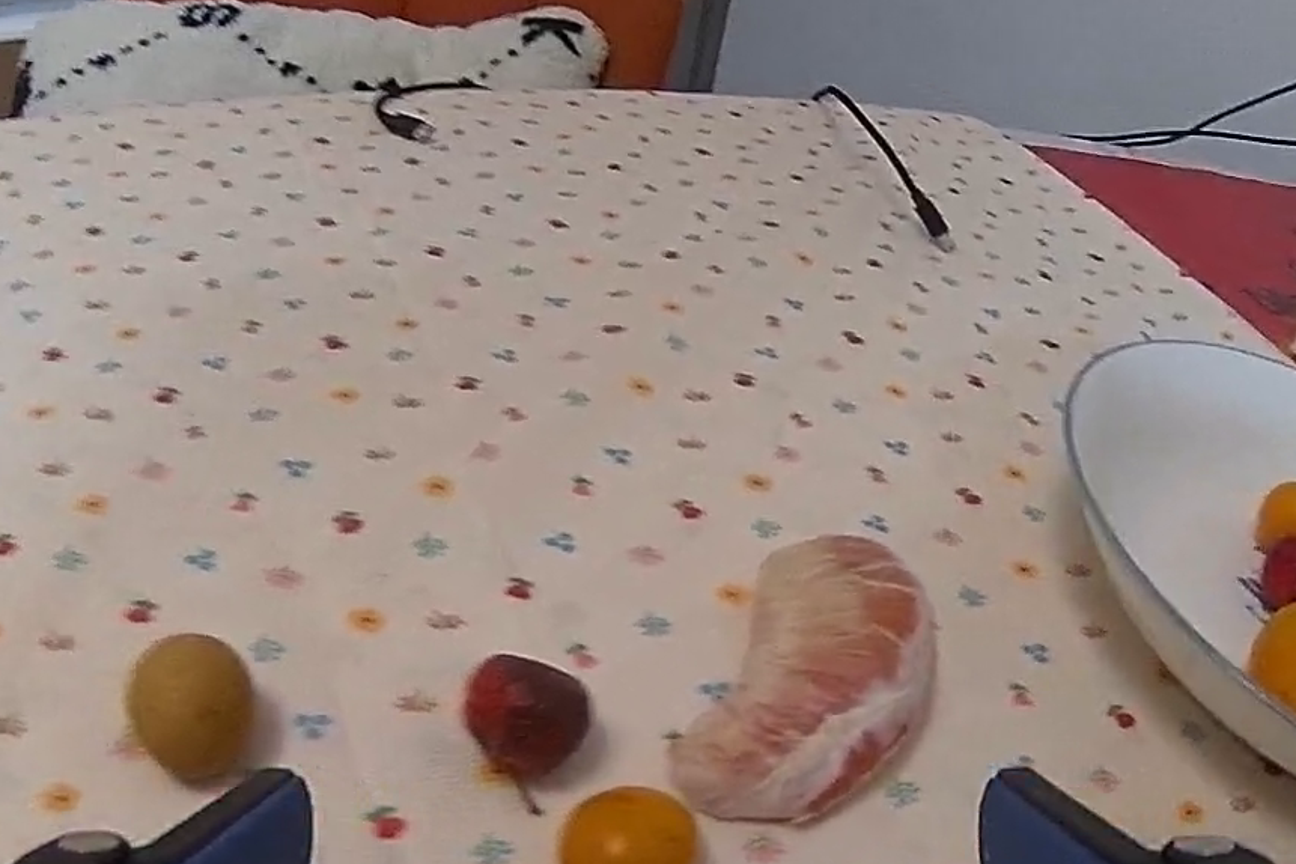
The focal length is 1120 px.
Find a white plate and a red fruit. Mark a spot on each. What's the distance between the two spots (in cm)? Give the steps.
White plate: at (1177, 431), depth ≈ 34.0 cm
Red fruit: at (526, 709), depth ≈ 20.8 cm
Gap across the image ≈ 20.7 cm
Depth gap = 34.0 - 20.8 = 13.2 cm
Straight-line distance = √(gap across the image² + depth gap²) = √(20.7² + 13.2²) = 24.6 cm
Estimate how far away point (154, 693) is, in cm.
19.4
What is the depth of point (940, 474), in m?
0.335
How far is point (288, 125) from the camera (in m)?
0.471
